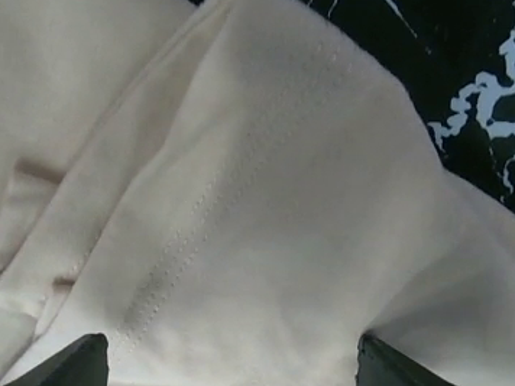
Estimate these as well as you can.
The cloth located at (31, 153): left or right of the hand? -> Left.
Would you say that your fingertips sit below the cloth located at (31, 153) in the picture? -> Yes.
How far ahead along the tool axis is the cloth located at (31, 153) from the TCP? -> That'd be 30 millimeters.
